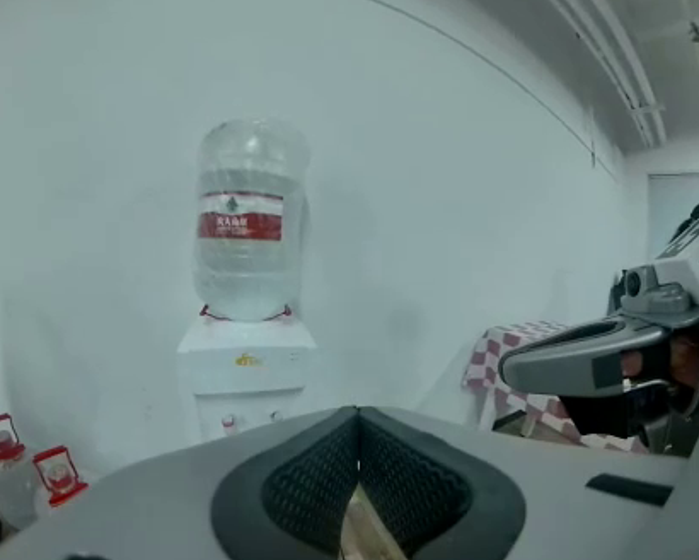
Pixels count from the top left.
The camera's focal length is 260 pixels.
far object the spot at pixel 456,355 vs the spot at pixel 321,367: The spot at pixel 456,355
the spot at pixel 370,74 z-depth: 80.3 centimeters
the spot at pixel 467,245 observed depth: 105.3 centimeters
